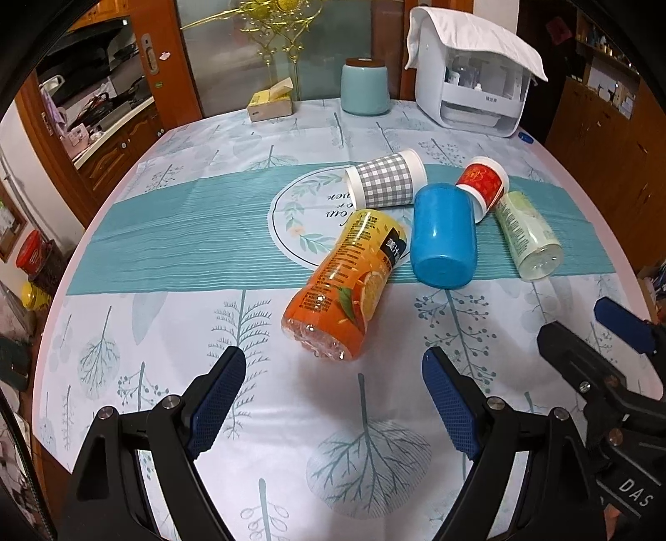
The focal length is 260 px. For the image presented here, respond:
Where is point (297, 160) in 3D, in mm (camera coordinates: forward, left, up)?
(385, 56, 201)

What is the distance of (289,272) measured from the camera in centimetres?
26.5

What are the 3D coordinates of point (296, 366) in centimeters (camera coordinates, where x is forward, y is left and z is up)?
(21.1, 3.0, -7.3)

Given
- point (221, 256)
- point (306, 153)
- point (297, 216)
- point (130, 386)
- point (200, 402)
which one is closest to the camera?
point (200, 402)

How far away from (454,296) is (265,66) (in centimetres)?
74.4

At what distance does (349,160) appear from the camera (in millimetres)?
379

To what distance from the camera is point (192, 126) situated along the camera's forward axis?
0.56 m

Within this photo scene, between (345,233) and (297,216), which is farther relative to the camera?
(297,216)

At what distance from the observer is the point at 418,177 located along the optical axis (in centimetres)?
25.8

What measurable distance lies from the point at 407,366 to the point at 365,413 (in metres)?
0.06

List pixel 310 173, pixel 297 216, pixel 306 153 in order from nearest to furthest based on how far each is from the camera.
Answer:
pixel 297 216, pixel 310 173, pixel 306 153

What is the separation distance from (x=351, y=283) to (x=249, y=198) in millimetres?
233

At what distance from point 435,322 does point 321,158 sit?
311 millimetres

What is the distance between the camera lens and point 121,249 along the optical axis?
1.000 ft

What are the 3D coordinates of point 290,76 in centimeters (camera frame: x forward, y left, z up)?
(54.3, 11.6, 58.1)

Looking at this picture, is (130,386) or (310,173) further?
(310,173)

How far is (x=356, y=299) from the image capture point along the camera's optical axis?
0.18 meters

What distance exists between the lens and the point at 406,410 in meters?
0.19

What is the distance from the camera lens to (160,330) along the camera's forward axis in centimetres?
23.1

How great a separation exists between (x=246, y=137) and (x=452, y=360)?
1.748ft

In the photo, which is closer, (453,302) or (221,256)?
(453,302)

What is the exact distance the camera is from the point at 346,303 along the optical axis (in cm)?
17.8

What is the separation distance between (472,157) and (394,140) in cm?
15.6
